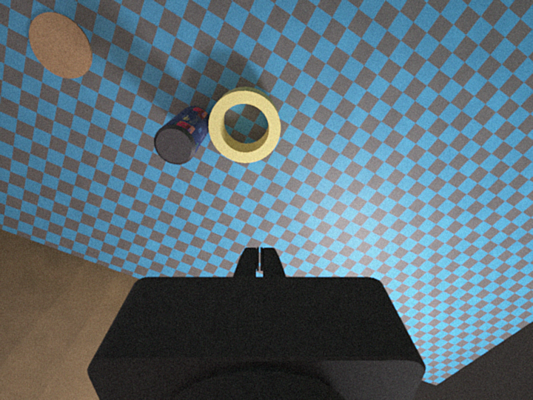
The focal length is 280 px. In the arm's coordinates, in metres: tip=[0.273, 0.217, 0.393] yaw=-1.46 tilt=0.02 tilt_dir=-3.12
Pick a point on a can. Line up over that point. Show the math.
Can: pixel (182, 135)
Where the gripper would land: (261, 118)
Error right in the picture ≈ -0.098 m
Error up in the picture ≈ 0.007 m, after correcting for the viewing angle (in raw pixels, the point is below the landing spot)
Picture right, in the arm's axes = (cos(yaw), sin(yaw)) = (cos(-1.46), sin(-1.46)) = (0.111, -0.994)
Picture up, in the arm's axes = (-sin(yaw), cos(yaw)) = (0.994, 0.111)
Move = error right × picture right + error up × picture up = -0.098 × (0.111, -0.994) + 0.007 × (0.994, 0.111) = (-0.004, 0.098) m
Goal = tip + move = (0.273, 0.217) + (-0.004, 0.098) = (0.269, 0.315) m
Distance to move = √((-0.004)² + 0.098²) = 0.098 m
Already lined up (within 0.02 m)? 0.098 ≥ 0.02, so no
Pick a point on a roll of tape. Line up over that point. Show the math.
Roll of tape: pixel (235, 146)
Where the gripper would land: (261, 118)
Error right in the picture ≈ -0.043 m
Error up in the picture ≈ -0.040 m
Picture right, in the arm's axes = (cos(yaw), sin(yaw)) = (cos(-1.46), sin(-1.46)) = (0.111, -0.994)
Picture up, in the arm's axes = (-sin(yaw), cos(yaw)) = (0.994, 0.111)
Move = error right × picture right + error up × picture up = -0.043 × (0.111, -0.994) + (-0.040) × (0.994, 0.111) = (-0.045, 0.038) m
Goal = tip + move = (0.273, 0.217) + (-0.045, 0.038) = (0.228, 0.255) m
Distance to move = √((-0.045)² + 0.038²) = 0.059 m
Already lined up (within 0.02 m)? 0.059 ≥ 0.02, so no
